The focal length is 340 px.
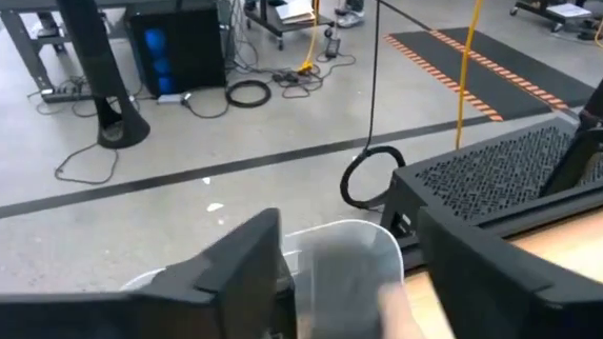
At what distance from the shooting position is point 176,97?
206.2 centimetres

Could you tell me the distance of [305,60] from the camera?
2529 millimetres

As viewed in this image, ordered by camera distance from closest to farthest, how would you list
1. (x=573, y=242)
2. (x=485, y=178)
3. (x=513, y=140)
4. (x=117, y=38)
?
(x=573, y=242) < (x=485, y=178) < (x=513, y=140) < (x=117, y=38)

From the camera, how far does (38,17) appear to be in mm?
2057

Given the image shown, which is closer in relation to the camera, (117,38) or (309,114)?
(309,114)

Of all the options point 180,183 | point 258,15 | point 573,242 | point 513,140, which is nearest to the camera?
point 573,242

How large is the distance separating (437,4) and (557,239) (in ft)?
13.889

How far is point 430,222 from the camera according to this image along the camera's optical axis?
92 millimetres

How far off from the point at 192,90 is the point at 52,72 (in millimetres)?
899

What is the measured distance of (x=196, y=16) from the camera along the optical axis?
190.6 cm

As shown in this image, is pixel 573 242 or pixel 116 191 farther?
pixel 116 191

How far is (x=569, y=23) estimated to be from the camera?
3123 mm

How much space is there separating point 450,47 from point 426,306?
10.041 feet

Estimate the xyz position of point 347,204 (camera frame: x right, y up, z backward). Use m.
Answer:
(0.194, -0.147, -1.420)

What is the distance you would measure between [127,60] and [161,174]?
3.935 feet

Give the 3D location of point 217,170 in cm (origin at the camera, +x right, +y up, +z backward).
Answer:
(-38.7, -0.2, -158.8)

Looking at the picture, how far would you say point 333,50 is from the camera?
2659mm

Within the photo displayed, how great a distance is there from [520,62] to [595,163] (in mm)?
2745

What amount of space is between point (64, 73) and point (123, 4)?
66.7cm

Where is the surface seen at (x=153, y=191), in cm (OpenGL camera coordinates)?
(-63.3, -9.2, -147.6)

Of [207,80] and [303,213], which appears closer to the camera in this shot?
[303,213]

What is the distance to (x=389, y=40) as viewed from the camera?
291.3cm

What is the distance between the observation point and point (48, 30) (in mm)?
2098
